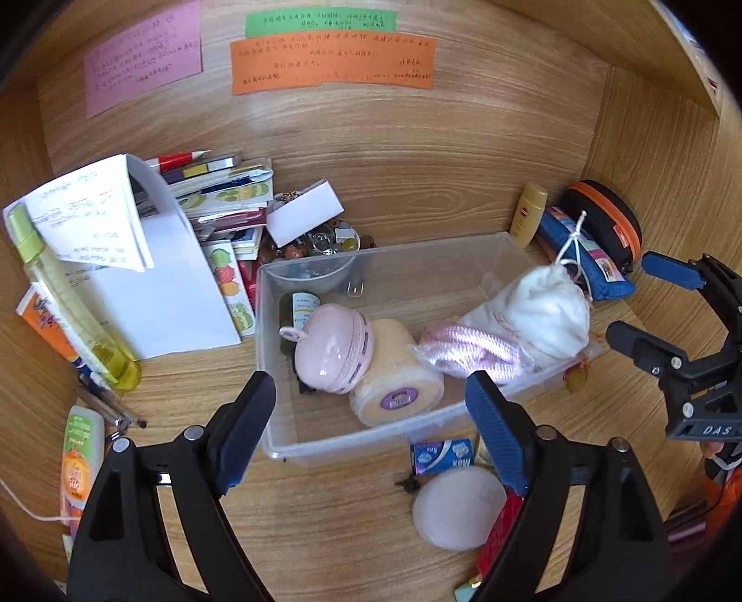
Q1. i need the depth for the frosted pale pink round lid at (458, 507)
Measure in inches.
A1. Maybe 5.7 in.

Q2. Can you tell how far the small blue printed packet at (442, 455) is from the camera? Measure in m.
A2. Roughly 0.192 m.

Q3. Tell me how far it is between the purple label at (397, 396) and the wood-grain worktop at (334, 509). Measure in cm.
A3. They're about 10.0 cm apart.

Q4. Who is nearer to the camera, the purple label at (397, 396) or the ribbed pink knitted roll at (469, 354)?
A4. The ribbed pink knitted roll is the nearer one.

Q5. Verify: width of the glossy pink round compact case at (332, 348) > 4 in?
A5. nope

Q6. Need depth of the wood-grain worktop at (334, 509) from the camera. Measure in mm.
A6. The wood-grain worktop at (334, 509) sits about 166 mm away.

